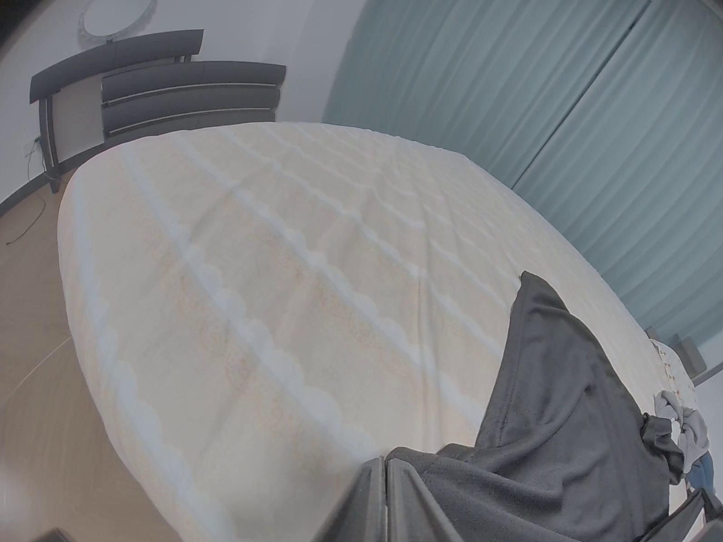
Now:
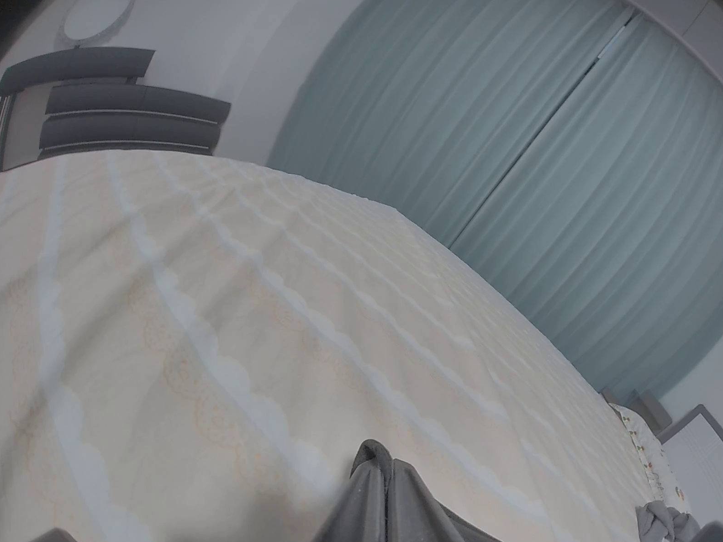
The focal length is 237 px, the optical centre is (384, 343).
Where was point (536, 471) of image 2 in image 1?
[575, 313]
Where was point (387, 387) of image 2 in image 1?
[510, 257]
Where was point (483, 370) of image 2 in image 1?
[546, 266]
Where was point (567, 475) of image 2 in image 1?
[595, 328]
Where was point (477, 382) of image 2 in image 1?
[543, 269]
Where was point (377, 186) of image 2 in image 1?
[440, 132]
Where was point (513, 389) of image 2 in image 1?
[563, 280]
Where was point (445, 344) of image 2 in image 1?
[526, 249]
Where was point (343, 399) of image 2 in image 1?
[500, 256]
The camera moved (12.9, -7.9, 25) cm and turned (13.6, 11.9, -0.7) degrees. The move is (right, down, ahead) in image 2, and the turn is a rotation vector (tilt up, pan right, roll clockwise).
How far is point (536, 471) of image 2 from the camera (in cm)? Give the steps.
Match in image 1: (575, 313)
Lens distortion: too large to triangulate
Depth ≈ 18.4 cm
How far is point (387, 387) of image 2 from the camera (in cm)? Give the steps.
Match in image 1: (510, 257)
Lens distortion: too large to triangulate
Depth ≈ 16.0 cm
